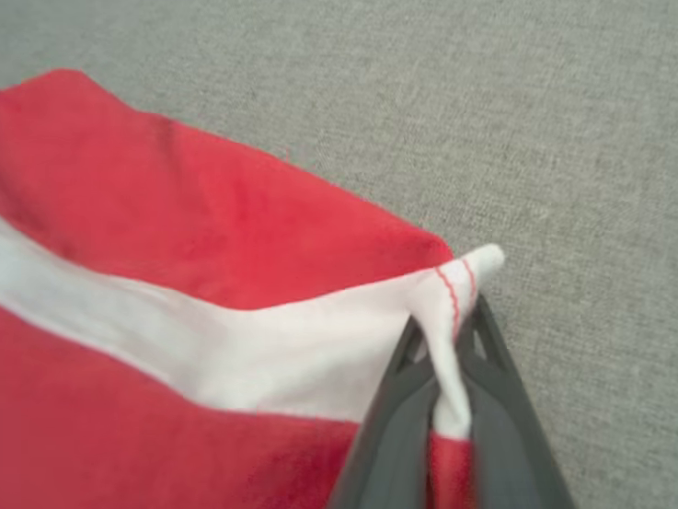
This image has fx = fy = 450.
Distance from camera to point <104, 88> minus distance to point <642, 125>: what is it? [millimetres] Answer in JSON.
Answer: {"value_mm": 83}
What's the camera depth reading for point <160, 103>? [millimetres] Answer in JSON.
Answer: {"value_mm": 191}
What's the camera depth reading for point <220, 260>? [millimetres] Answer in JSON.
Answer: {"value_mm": 143}
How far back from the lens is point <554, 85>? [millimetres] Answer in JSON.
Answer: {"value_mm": 141}
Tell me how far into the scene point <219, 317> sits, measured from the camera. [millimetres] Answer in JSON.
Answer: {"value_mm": 135}
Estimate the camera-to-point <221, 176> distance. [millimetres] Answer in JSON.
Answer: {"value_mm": 154}
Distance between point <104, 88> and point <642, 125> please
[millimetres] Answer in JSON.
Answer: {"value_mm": 207}
